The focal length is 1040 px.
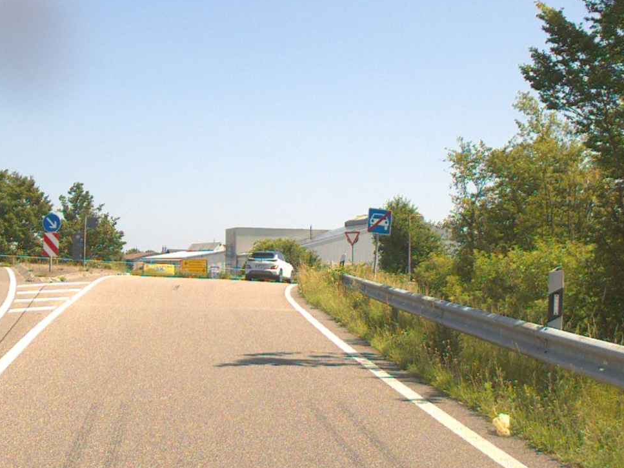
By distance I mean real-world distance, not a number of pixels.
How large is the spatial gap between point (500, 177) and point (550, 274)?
711 centimetres

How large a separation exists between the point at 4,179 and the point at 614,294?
206 feet

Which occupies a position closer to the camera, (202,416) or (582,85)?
(202,416)

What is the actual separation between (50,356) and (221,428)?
190 inches

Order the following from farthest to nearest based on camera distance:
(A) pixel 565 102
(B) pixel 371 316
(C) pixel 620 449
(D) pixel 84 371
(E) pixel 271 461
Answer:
1. (A) pixel 565 102
2. (B) pixel 371 316
3. (D) pixel 84 371
4. (E) pixel 271 461
5. (C) pixel 620 449

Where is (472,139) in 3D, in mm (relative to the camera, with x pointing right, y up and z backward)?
(5214, 2939, -34777)

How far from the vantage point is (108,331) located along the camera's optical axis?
51.9 feet

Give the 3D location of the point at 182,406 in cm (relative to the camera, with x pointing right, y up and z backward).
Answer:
(-116, -148, -930)

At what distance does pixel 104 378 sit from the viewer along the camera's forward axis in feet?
35.5

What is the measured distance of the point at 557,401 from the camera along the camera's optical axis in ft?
28.0

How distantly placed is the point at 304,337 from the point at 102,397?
6.52 m

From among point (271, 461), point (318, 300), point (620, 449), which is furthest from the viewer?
point (318, 300)

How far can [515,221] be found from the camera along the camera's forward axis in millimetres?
31113

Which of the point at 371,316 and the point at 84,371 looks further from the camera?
the point at 371,316

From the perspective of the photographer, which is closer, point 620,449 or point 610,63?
point 620,449

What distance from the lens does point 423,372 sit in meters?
11.7

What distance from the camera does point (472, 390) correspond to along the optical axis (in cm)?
1002

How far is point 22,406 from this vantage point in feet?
29.3

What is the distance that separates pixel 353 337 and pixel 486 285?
1257cm

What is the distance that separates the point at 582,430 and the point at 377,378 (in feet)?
12.8

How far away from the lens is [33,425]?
26.6ft

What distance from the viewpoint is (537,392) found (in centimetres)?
900

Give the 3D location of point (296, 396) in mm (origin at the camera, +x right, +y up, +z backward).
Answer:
(-154, -1484, -10040)
